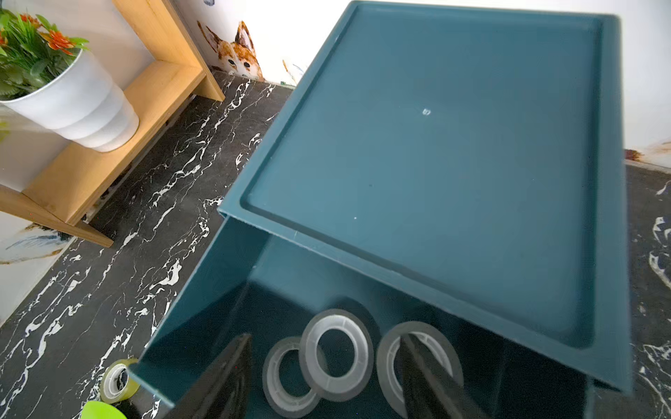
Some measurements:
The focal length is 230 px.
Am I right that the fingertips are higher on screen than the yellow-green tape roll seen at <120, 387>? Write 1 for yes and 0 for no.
1
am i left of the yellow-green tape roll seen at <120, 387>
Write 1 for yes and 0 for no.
0
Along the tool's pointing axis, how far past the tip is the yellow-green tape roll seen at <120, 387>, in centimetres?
11.8 cm
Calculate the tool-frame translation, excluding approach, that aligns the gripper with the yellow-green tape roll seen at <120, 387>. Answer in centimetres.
27.6 cm to the left; 24.8 cm down
